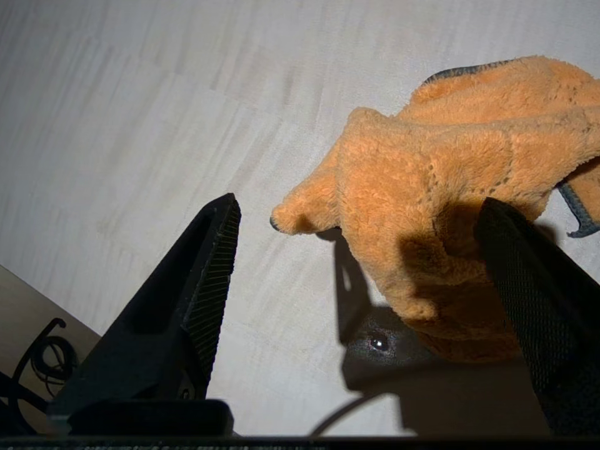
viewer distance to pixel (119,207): 31 cm.
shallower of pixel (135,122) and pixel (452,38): Pixel (452,38).
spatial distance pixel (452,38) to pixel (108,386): 24 cm.
